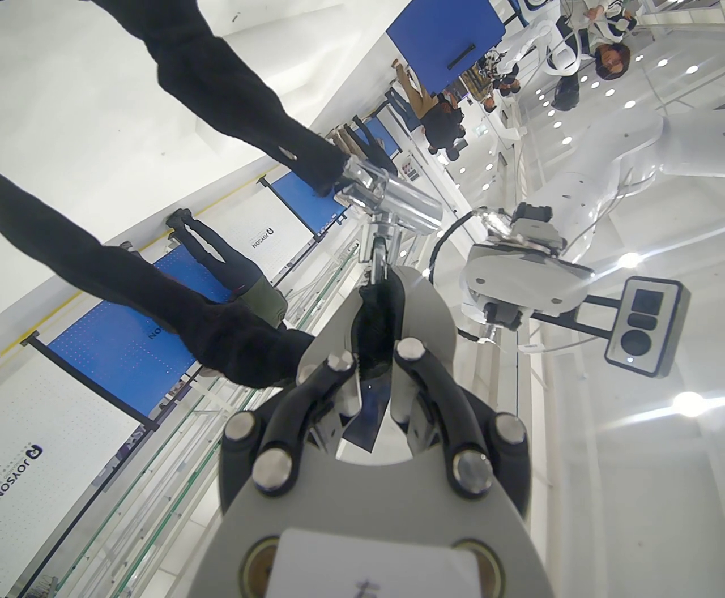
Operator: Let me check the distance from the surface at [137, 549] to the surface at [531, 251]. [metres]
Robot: It's about 5.82 m.
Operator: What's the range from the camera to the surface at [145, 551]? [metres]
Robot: 3.12 m.
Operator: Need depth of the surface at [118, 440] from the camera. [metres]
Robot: It's 1.98 m away.
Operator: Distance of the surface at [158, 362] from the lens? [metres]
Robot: It's about 2.27 m away.
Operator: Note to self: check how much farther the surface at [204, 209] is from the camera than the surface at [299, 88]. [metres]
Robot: That's about 2.56 m.
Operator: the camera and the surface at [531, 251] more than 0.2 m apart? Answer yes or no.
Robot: No.
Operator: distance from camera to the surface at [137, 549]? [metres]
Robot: Estimated at 3.11 m.
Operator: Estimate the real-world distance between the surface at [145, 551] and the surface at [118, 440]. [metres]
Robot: Around 2.84 m.
